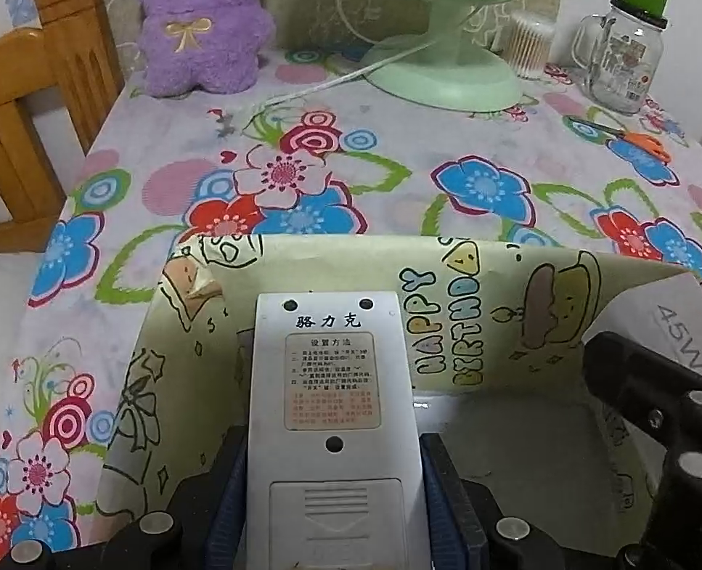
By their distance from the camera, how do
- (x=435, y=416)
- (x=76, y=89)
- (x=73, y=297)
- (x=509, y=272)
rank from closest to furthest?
(x=509, y=272)
(x=435, y=416)
(x=73, y=297)
(x=76, y=89)

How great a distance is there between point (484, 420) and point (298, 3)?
478 mm

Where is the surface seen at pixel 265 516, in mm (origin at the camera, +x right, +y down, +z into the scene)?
(-19, 53, 91)

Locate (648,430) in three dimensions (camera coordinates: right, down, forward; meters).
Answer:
(0.070, 0.032, 0.083)

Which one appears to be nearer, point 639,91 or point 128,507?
point 128,507

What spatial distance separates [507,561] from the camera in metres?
0.07

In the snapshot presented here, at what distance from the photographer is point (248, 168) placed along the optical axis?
0.32 m

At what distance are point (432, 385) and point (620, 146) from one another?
0.37m

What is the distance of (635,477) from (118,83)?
579 mm

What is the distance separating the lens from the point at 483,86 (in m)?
0.40

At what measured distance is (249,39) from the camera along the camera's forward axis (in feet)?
1.23

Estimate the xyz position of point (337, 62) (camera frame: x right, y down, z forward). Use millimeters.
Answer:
(-13, -249, 453)

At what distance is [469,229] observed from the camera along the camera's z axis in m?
0.28

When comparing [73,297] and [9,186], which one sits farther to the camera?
[9,186]

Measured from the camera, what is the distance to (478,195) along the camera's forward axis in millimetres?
309

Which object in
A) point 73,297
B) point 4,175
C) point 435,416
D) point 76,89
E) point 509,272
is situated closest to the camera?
point 509,272

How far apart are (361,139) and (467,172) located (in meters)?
0.09

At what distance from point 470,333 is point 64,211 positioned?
300 millimetres

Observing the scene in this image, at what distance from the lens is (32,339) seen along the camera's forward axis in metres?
0.21

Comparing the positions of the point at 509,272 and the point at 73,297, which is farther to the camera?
the point at 73,297

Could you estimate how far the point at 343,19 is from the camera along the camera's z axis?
0.47 m

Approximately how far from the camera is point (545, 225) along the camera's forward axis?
294 millimetres

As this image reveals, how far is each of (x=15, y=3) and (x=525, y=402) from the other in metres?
0.63
